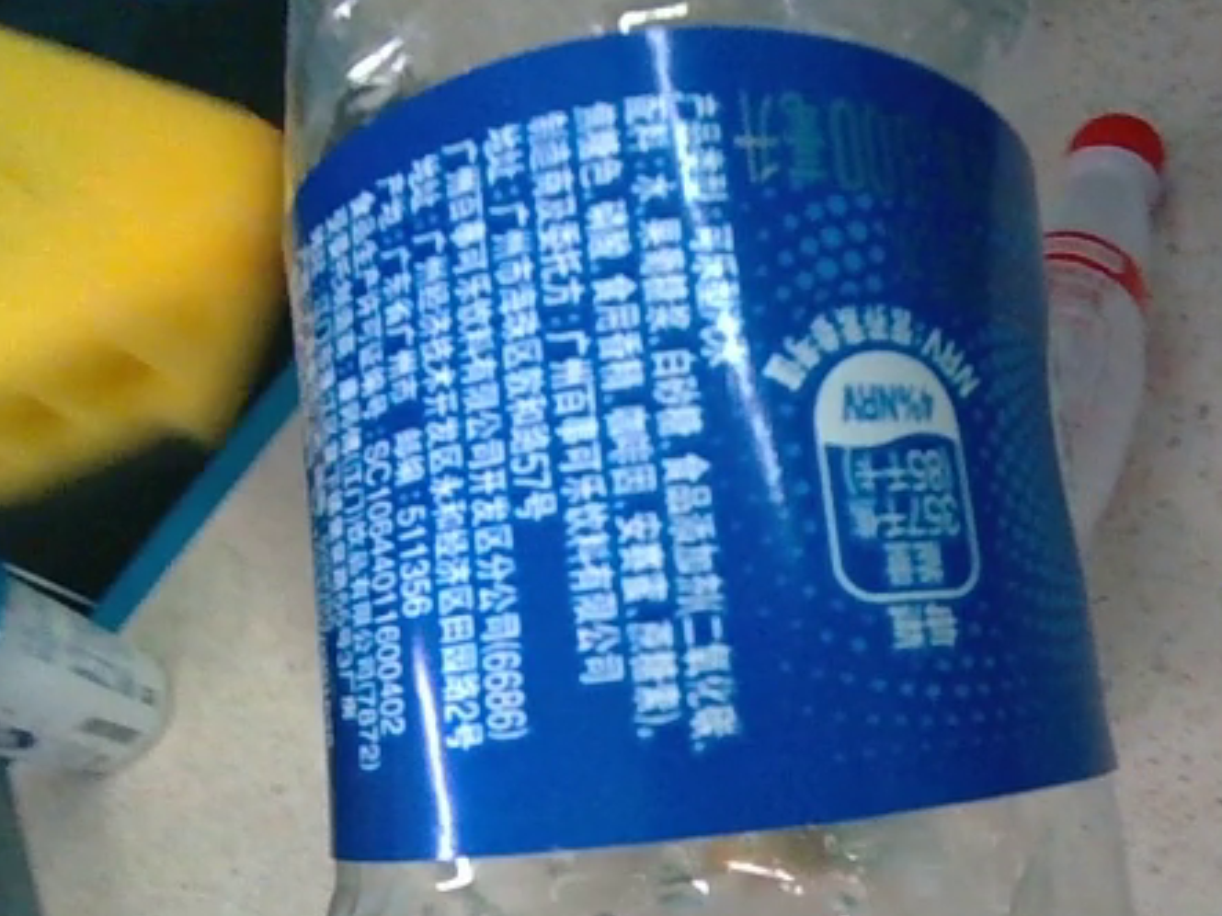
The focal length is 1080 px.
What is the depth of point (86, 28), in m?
0.51
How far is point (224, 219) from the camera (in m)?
0.11
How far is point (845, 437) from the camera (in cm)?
5.7
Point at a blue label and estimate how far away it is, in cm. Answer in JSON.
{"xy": [699, 550], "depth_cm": 5.5}
